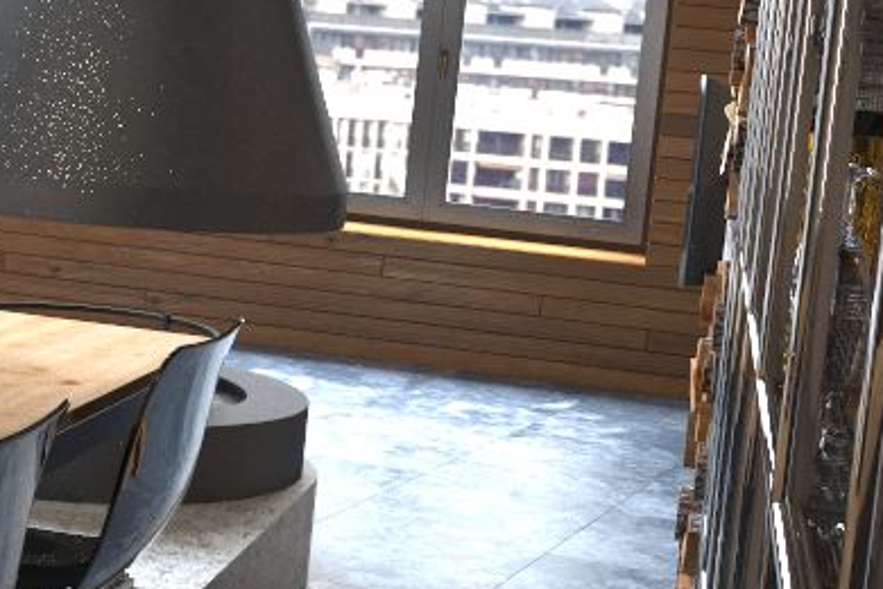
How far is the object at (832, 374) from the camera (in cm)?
407.4
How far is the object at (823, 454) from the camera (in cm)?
407.8
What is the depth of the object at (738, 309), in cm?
408.3
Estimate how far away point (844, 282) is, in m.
4.022
